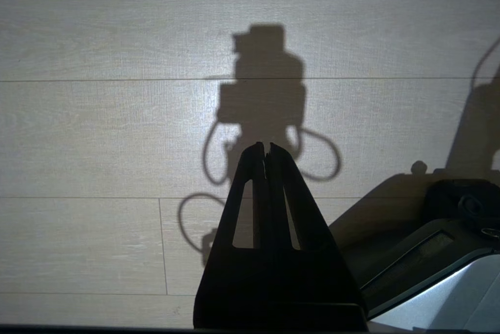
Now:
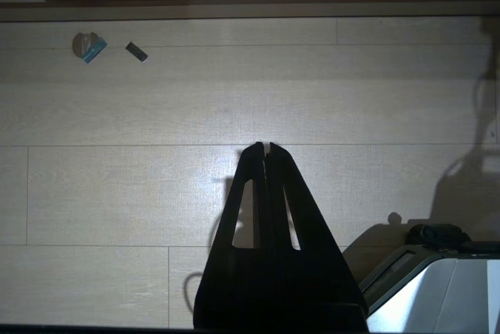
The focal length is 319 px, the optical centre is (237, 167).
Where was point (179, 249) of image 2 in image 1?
[171, 201]
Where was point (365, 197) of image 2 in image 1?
[388, 143]
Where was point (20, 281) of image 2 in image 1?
[1, 234]
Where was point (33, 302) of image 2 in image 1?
[19, 253]
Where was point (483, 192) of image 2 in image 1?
out of view
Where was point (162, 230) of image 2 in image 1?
[150, 181]
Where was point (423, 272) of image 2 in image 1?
[466, 267]
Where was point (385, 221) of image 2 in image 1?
[408, 171]
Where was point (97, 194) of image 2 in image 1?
[70, 141]
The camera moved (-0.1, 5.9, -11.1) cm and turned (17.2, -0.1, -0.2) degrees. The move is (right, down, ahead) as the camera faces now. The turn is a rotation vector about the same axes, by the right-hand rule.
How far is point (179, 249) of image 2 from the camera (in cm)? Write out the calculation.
Same point in image 1: (171, 201)
Lens distortion: small
Without the rotation = (171, 201) rotated by (-17.2, 0.1, 0.2) degrees = (166, 304)
Disparity in y = 304 - 249 = 55 px
Pixels from centre = 304 - 167 = 137 px
Depth = (focal length * move down - pixels from centre * move ahead) / disparity = (319 * 5.9 - 137 * (-11.1)) / 55 = (1882.1 - (-1520.7)) / 55 = 3402.8 / 55 = 61.9 cm
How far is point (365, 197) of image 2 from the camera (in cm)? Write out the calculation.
Same point in image 1: (388, 143)
Lens distortion: small
Without the rotation = (388, 143) rotated by (-17.2, 0.1, 0.2) degrees = (392, 241)
Disparity in y = 241 - 197 = 44 px
Pixels from centre = 241 - 167 = 74 px
Depth = (focal length * move down - pixels from centre * move ahead) / disparity = (319 * 5.9 - 74 * (-11.1)) / 44 = (1882.1 - (-821.4)) / 44 = 2703.5 / 44 = 61.4 cm
